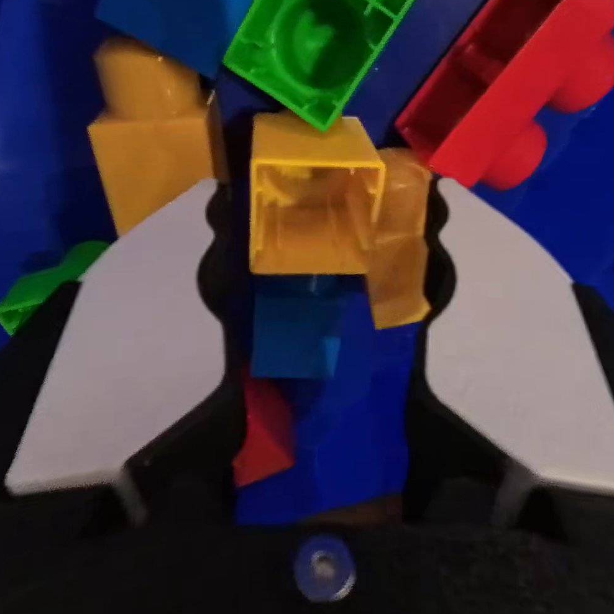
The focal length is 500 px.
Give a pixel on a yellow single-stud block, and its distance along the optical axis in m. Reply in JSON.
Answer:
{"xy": [316, 199], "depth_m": 0.141}

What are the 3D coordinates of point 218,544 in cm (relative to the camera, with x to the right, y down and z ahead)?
(-0.9, 2.3, 5.6)

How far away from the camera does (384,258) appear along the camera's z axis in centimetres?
16.2

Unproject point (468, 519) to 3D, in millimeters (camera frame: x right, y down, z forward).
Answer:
(18, 23, 60)

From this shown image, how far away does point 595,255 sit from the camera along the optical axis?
0.154 m

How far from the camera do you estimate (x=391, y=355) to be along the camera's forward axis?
0.238 meters

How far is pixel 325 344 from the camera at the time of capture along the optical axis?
7.27 inches

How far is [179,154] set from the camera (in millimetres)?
135

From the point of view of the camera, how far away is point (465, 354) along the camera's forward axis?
0.258 ft

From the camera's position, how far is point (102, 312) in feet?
0.285

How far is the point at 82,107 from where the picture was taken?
0.157 m
